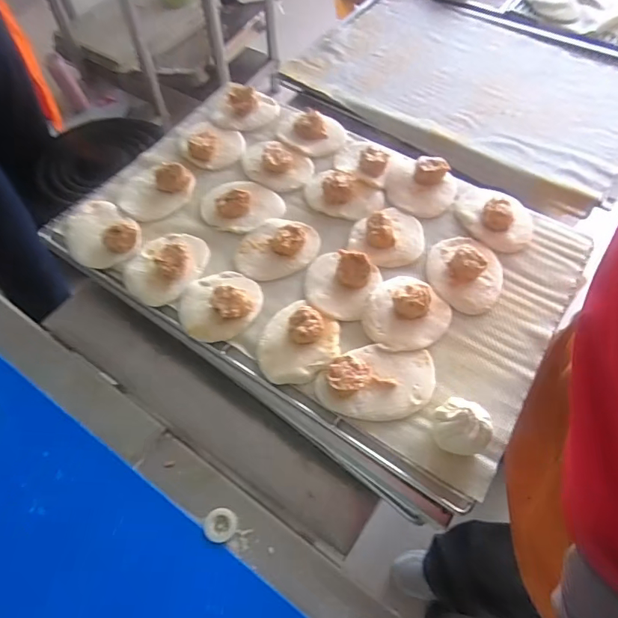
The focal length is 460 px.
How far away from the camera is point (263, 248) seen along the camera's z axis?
0.582 meters

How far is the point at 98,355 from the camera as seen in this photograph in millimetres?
582

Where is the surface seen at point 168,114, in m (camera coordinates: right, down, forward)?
(-0.542, -0.751, 1.777)

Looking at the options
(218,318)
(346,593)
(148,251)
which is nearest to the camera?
(346,593)

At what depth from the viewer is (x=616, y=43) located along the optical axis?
2.887ft

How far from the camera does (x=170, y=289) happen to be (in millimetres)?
550

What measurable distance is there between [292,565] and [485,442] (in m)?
0.222

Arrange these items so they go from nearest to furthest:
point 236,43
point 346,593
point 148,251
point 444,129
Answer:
1. point 346,593
2. point 148,251
3. point 444,129
4. point 236,43

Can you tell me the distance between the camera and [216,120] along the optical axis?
713mm

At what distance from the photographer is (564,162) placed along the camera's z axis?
2.369ft

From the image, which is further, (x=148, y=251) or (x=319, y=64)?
(x=319, y=64)

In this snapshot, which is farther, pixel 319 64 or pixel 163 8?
pixel 163 8

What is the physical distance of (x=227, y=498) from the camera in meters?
0.474

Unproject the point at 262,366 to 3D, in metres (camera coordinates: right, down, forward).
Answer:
(-0.050, 0.063, 0.502)

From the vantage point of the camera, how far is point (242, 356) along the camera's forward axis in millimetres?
512

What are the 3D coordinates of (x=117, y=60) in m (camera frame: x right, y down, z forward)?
(-0.779, -1.013, 1.873)

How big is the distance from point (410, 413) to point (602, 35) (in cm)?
88.6

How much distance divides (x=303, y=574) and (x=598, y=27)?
1.081 metres

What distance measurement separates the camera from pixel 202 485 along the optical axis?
18.91 inches

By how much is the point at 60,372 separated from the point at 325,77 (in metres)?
0.679

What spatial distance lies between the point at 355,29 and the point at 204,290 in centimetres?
71.7

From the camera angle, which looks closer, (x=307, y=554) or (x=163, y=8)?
(x=307, y=554)

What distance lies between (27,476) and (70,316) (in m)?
0.240
